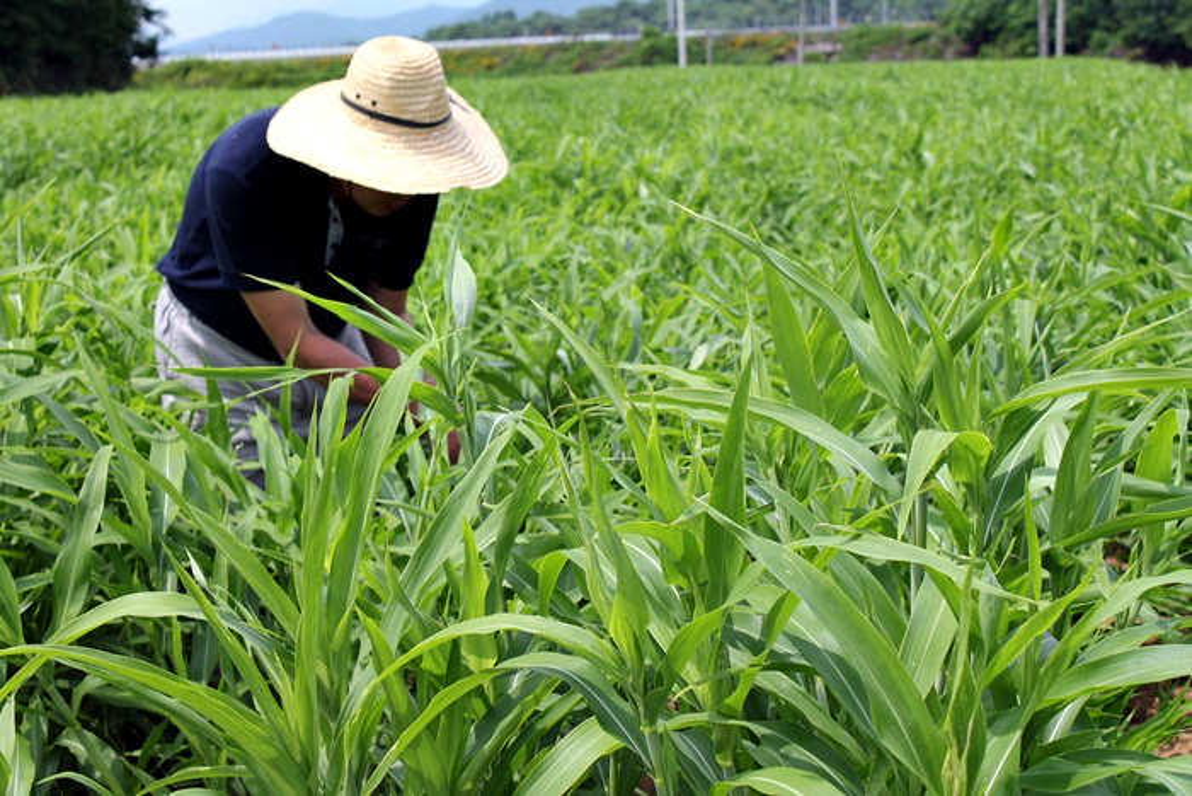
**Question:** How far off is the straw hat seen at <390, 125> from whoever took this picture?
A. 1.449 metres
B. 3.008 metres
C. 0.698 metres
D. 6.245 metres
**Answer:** B.

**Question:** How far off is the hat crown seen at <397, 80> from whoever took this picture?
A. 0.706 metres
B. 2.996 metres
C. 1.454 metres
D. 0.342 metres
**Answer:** B.

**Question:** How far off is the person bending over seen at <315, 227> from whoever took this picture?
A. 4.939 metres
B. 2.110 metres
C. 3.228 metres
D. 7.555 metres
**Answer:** C.

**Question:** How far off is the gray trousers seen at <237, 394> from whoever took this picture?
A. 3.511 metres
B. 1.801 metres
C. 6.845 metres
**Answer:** A.

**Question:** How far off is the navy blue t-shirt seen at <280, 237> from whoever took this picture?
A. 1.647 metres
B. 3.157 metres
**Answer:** B.

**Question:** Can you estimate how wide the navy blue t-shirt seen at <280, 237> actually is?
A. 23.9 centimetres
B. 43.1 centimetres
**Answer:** B.

